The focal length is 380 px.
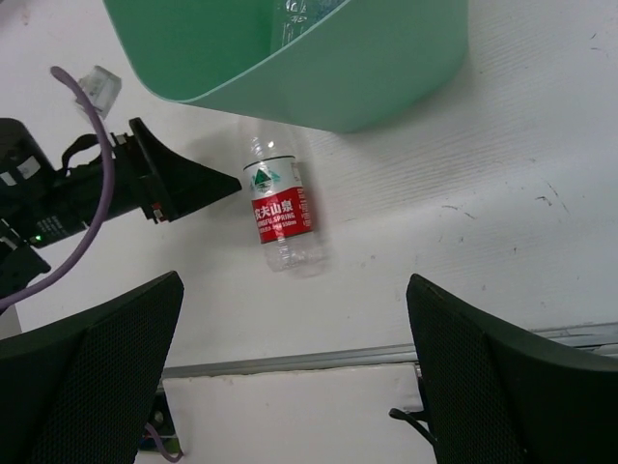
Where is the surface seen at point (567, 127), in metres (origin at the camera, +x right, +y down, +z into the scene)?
(0.239, -0.103, 0.347)

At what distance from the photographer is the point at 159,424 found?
614mm

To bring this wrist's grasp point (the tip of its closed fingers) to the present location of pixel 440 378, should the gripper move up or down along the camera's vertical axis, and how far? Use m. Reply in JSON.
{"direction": "down", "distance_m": 0.024}

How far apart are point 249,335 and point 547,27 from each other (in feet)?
1.594

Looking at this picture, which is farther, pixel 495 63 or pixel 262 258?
pixel 262 258

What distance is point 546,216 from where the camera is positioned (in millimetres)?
362

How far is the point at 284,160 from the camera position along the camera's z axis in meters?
0.421

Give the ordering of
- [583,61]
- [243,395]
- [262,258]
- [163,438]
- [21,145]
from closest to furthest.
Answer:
[21,145]
[583,61]
[262,258]
[243,395]
[163,438]

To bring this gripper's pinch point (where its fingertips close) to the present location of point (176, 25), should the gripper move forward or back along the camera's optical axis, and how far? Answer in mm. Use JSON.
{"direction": "forward", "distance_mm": 115}

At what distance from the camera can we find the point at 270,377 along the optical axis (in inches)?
20.39

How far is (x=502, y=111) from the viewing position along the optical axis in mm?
367

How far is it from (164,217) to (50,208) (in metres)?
0.101

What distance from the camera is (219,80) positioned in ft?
0.928

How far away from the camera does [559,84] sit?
0.345m

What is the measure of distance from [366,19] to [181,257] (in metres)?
0.461

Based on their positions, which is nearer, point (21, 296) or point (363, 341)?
point (21, 296)

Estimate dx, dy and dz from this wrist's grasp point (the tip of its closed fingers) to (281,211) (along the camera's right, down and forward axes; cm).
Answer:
(-2.4, -4.6, 27.0)

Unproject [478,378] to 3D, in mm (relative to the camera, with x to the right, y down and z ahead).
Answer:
(39, 32, 86)

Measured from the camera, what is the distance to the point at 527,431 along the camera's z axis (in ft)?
0.221

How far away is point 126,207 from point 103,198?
0.032m

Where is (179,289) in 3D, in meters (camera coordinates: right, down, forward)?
(-0.052, 0.020, 0.150)

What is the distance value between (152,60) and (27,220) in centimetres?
21.9

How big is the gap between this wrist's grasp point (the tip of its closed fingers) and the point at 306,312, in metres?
0.348

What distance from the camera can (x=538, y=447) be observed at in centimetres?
6.7

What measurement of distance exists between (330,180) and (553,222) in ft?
0.771

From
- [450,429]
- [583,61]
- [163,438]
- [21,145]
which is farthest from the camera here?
[163,438]

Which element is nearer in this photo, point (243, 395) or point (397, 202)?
point (397, 202)
